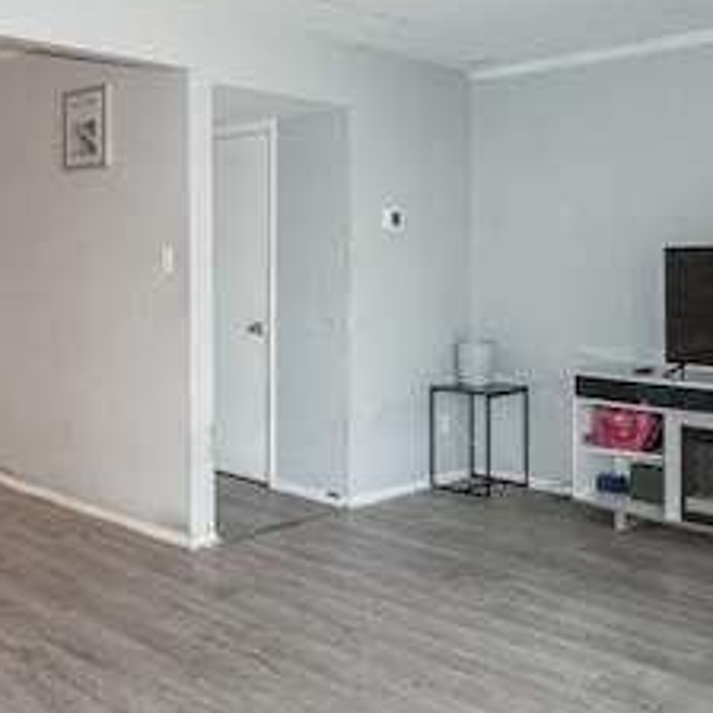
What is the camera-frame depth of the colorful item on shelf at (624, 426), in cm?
502.7
